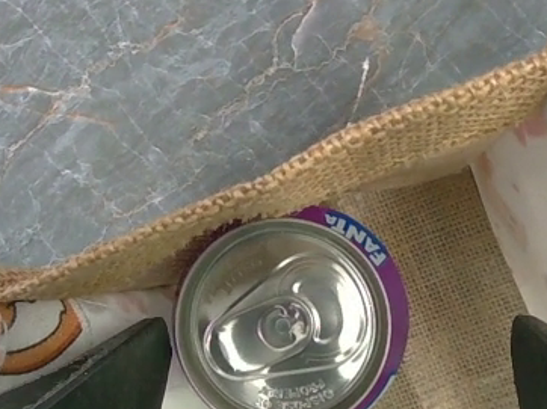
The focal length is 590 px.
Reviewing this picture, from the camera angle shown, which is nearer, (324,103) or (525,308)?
(525,308)

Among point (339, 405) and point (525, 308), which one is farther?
point (525, 308)

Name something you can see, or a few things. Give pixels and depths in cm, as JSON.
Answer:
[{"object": "purple Fanta can", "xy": [292, 325], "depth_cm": 14.4}, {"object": "burlap wall", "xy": [383, 151], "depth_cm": 12.3}]

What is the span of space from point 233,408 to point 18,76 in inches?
8.07

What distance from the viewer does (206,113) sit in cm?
27.2

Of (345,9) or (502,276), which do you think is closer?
(502,276)

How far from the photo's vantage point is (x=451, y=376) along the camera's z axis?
241 millimetres

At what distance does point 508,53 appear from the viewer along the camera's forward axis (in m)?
0.26

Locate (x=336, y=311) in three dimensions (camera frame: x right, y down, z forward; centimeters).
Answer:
(1.6, 2.6, 14.3)

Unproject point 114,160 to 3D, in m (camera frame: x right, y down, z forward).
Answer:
(-0.070, -0.019, 0.275)

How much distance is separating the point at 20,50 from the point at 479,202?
21.6 cm

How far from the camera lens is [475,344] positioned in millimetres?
241

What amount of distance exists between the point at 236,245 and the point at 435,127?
0.06 meters

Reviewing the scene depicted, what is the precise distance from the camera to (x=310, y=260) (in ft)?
0.48

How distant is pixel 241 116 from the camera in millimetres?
270

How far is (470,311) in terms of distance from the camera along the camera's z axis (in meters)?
0.24

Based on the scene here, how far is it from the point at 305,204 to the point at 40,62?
0.624ft

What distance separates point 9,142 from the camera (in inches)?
11.12
